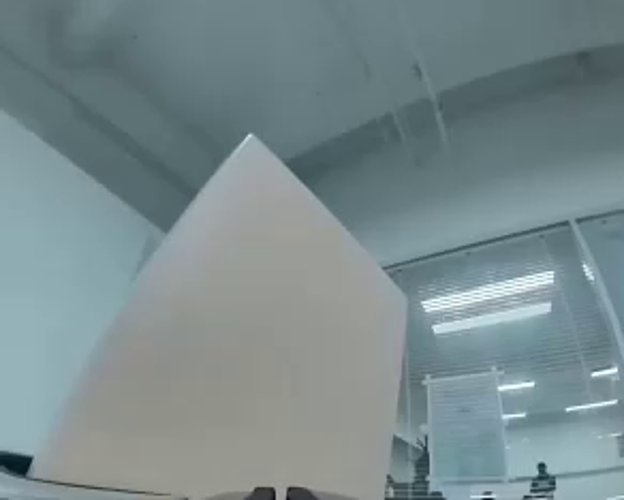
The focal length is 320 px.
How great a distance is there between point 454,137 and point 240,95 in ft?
4.563

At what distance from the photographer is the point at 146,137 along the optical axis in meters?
2.245

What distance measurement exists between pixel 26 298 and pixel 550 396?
6.878ft

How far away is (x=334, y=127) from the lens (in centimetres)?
227.3

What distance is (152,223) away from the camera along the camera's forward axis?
5.372 ft

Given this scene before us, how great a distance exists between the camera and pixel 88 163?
189.2 cm

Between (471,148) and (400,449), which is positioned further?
(471,148)

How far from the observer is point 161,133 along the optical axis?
2263 mm

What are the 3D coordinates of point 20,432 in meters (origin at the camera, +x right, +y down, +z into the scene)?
(-1.080, 0.616, 0.773)

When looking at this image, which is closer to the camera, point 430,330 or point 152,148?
point 430,330

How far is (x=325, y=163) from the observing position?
2572 mm

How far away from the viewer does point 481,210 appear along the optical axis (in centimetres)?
165.6

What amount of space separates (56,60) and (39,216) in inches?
54.09

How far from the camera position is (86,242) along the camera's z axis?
128.3 cm

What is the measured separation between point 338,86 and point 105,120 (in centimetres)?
160.6

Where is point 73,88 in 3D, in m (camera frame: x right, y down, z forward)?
(-1.545, -1.187, 1.830)

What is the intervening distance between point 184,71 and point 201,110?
29.5cm

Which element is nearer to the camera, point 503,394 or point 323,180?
point 503,394

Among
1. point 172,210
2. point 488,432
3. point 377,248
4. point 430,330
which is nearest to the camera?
point 488,432

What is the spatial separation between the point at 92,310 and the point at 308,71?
1802 mm

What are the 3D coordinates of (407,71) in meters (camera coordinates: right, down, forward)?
(0.577, -1.091, 1.914)

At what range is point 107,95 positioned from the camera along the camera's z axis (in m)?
1.944

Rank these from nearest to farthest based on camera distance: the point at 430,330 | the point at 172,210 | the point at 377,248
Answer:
the point at 430,330
the point at 377,248
the point at 172,210
